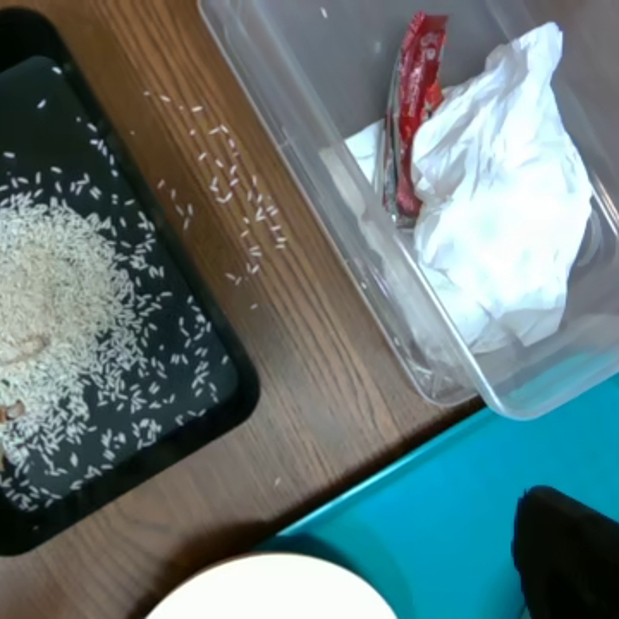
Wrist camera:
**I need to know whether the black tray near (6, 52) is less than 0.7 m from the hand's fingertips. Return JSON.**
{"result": true}

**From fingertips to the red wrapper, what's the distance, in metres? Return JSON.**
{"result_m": 0.317}

